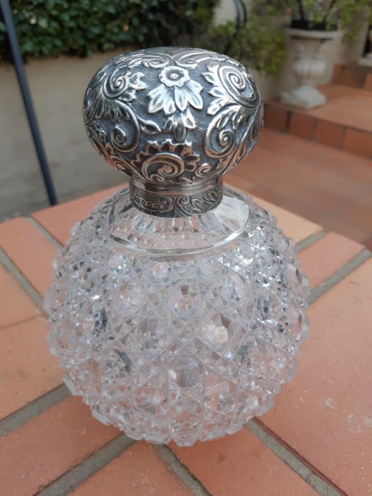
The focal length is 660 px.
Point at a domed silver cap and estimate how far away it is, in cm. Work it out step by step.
Pixel: (172, 125)
Opposite edges: (90, 83), (243, 157)
Size in pixels = sqrt((243 - 90)^2 + (157 - 83)^2) = 170 px
Real size: about 5.9 cm
Depth = focal length * real size / size in pixels = 660 * 5.9 / 170 = 22.9 cm
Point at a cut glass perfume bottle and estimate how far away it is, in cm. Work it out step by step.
Pixel: (175, 257)
Opposite edges: (172, 47), (180, 443)
Size in pixels = sqrt((180 - 172)^2 + (443 - 47)^2) = 396 px
Real size: about 16.1 cm
Depth = focal length * real size / size in pixels = 660 * 16.1 / 396 = 26.8 cm
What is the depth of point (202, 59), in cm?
23.3
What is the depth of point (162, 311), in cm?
26.2
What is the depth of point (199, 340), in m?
0.264
